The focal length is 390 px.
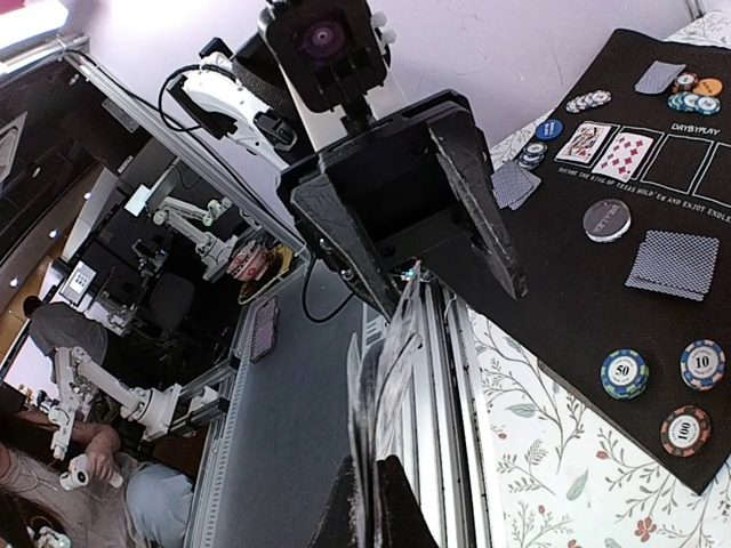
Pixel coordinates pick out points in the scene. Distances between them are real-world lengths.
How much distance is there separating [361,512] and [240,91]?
0.376 m

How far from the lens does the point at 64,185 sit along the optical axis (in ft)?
16.253

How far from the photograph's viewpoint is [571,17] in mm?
537

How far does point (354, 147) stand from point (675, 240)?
352 millimetres

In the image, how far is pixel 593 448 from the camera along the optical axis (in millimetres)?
274

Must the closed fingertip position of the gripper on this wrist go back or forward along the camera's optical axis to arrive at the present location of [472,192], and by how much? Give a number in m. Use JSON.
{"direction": "forward", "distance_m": 0.043}

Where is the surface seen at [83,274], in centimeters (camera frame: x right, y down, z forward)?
(-264.4, 2.5, 297.5)

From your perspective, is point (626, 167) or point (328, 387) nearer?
point (626, 167)

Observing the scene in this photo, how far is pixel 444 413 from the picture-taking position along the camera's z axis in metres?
0.410

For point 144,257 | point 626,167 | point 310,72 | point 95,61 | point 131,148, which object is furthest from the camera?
point 144,257

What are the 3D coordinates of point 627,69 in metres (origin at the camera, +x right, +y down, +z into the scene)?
(0.439, -0.342, 0.493)

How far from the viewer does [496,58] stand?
1.997 ft

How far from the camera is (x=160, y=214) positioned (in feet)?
4.180

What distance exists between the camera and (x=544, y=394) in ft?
1.119

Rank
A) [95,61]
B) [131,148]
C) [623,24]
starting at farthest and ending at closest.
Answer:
1. [131,148]
2. [95,61]
3. [623,24]

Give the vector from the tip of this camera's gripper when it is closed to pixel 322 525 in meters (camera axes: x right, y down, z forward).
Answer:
(-0.010, -0.004, -0.031)

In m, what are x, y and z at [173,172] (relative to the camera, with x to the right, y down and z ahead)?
(-0.514, -0.262, 0.923)

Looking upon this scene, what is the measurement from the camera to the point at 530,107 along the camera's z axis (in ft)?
2.183

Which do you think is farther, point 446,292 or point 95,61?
point 95,61

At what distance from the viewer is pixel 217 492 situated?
59.7 centimetres

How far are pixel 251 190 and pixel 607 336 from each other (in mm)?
720

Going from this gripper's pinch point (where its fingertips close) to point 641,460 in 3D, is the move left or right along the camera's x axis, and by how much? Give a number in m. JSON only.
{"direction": "right", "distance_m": 0.221}

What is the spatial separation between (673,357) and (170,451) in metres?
2.376

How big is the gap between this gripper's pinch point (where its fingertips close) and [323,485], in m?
0.428

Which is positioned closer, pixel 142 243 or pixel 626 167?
pixel 626 167

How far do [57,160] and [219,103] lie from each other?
6.172 m

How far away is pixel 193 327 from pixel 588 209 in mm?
2321
